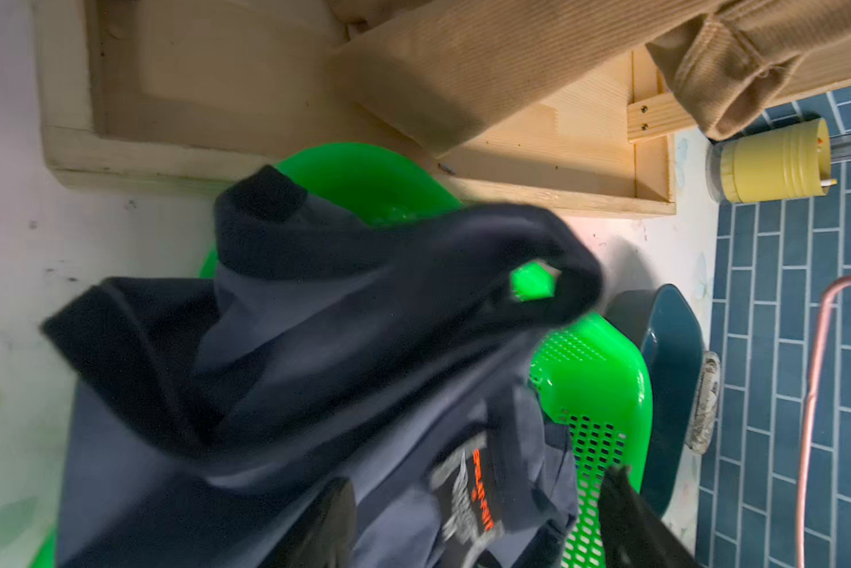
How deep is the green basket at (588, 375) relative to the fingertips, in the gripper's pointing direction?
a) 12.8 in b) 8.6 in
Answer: b)
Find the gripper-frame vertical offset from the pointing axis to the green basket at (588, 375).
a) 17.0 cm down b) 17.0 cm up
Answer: a)
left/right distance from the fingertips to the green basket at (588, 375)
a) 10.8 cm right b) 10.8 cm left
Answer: a)
